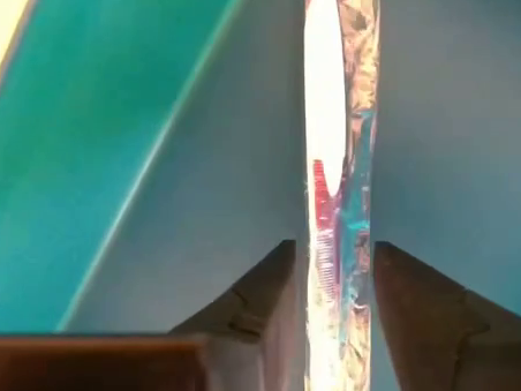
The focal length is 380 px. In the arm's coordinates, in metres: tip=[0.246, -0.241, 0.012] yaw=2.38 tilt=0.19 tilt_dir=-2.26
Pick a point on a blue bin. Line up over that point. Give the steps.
Blue bin: at (144, 162)
Going straight down, the gripper lands at: (338, 249)
Error right in the picture ≈ -0.067 m
Error up in the picture ≈ 0.026 m
Picture right, in the arm's axes = (cos(yaw), sin(yaw)) = (cos(2.38), sin(2.38)) = (-0.724, 0.690)
Picture up, in the arm's axes = (-sin(yaw), cos(yaw)) = (-0.690, -0.724)
Move = error right · picture right + error up · picture up = -0.067 · (-0.724, 0.690) + 0.026 · (-0.690, -0.724) = (0.031, -0.065) m
New position = tip + move = (0.246, -0.241) + (0.031, -0.065) = (0.277, -0.306) m
Distance to move = √(0.031² + (-0.065)²) = 0.072 m
Lined up already (within 0.02 m)? 0.072 ≥ 0.02, so no
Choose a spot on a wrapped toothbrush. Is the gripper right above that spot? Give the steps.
Wrapped toothbrush: at (332, 291)
Going straight down, the gripper lands at: (338, 249)
Error right in the picture ≈ -0.002 m
Error up in the picture ≈ -0.013 m
Picture right, in the arm's axes = (cos(yaw), sin(yaw)) = (cos(2.38), sin(2.38)) = (-0.724, 0.690)
Picture up, in the arm's axes = (-sin(yaw), cos(yaw)) = (-0.690, -0.724)
Move = error right · picture right + error up · picture up = -0.002 · (-0.724, 0.690) + (-0.013) · (-0.690, -0.724) = (0.010, 0.008) m
New position = tip + move = (0.246, -0.241) + (0.010, 0.008) = (0.256, -0.233) m
Distance to move = √(0.010² + 0.008²) = 0.013 m
Lined up (within 0.02 m)? 0.013 < 0.02, so yes
